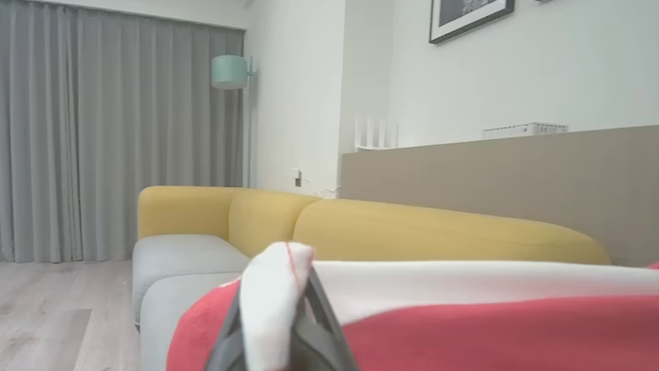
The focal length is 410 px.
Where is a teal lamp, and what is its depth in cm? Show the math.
Position in the image: (230, 69)
Opposite edges: (211, 72), (254, 72)
Size in the image = 254 - 211 = 43 px
Actual size ≈ 34.1 cm
Distance from the camera = focal length * actual size / size in the image = 410 * 34.1 / 43 = 325.1 cm
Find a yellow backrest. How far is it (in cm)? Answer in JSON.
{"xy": [358, 230], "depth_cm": 130.3}
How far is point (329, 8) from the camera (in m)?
2.128
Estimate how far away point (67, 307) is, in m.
2.294
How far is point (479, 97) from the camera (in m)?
1.546
